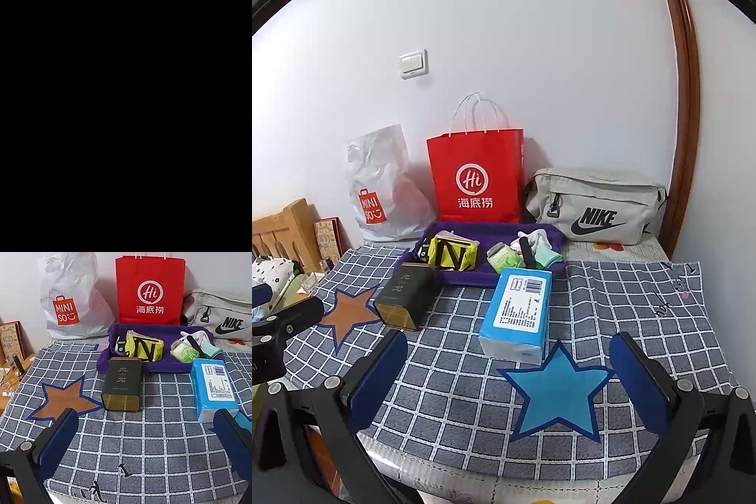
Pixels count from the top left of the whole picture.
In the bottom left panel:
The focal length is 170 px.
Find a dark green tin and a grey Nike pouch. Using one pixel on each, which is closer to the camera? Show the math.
Dark green tin: at (122, 385), depth: about 34.9 cm
Grey Nike pouch: at (227, 315), depth: about 56.6 cm
Compare the depths: 34.9 < 56.6
Closer: dark green tin
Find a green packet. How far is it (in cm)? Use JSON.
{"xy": [183, 353], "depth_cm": 48.7}
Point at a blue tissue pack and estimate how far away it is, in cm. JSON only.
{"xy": [214, 387], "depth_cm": 35.5}
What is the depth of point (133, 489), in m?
0.24
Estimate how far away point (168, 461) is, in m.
0.28
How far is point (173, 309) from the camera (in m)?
0.57
